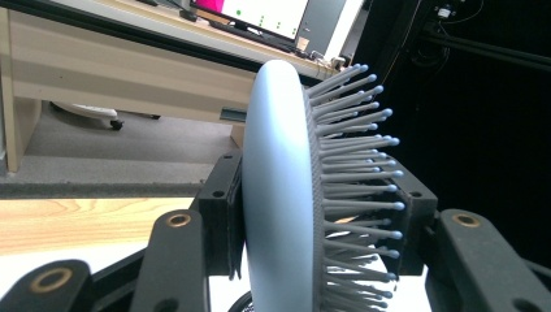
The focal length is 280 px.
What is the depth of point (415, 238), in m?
0.081
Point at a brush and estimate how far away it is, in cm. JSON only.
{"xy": [303, 208], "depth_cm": 7.2}
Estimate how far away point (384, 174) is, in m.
0.088
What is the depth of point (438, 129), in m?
1.262
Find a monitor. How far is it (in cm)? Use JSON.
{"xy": [272, 16], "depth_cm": 156.1}
